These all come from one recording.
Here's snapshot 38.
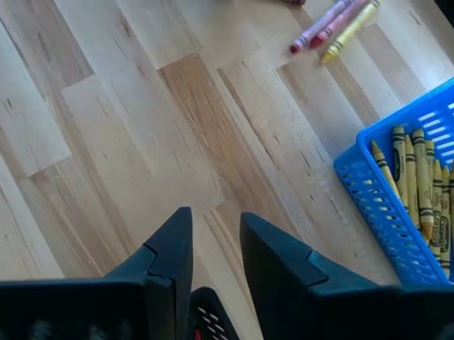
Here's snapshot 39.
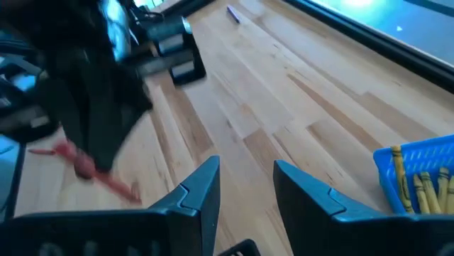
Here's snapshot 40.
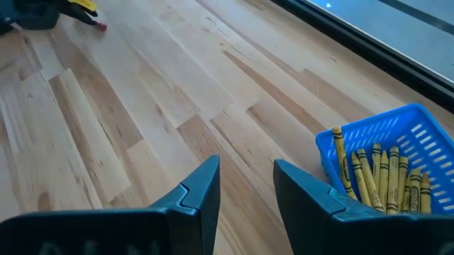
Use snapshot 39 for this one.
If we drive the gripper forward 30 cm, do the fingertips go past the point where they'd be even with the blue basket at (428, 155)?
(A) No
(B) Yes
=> B
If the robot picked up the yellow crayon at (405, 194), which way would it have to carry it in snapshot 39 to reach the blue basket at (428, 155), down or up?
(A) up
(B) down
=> A
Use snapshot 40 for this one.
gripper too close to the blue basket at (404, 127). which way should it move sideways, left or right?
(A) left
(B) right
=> A
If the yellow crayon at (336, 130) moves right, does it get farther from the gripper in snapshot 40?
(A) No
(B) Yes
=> B
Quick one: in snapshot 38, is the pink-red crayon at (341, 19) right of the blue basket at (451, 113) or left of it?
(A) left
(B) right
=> A
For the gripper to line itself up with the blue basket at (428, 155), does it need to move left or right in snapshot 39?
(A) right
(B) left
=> A
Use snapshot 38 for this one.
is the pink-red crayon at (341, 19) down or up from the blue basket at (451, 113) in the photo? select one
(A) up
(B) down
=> A
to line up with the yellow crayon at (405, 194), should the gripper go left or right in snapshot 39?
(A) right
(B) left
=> A
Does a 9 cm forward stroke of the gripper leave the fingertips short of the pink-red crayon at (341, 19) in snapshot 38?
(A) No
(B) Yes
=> B
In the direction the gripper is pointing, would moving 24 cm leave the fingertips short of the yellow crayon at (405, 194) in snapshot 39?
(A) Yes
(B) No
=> B
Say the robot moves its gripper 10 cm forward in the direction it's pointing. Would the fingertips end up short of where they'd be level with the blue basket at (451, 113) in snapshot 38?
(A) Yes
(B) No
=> A
